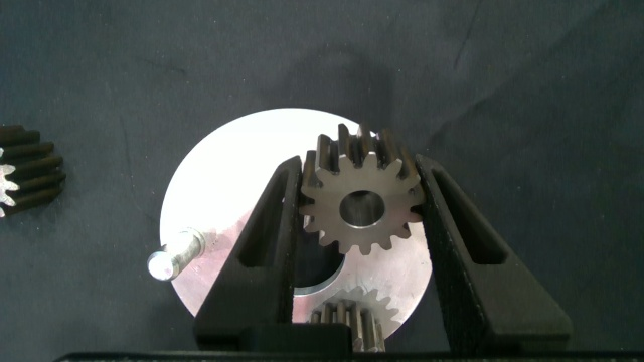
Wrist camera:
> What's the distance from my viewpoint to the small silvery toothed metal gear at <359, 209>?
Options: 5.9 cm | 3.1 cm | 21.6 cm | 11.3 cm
11.3 cm
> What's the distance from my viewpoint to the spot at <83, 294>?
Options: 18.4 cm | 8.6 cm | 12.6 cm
18.4 cm
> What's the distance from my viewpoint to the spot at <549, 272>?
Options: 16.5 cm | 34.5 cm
16.5 cm
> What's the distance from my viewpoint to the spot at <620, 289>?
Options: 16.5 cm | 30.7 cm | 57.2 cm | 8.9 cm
16.5 cm
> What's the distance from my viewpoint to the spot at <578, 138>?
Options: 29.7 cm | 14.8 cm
14.8 cm
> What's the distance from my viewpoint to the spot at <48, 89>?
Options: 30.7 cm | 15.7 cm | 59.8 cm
15.7 cm
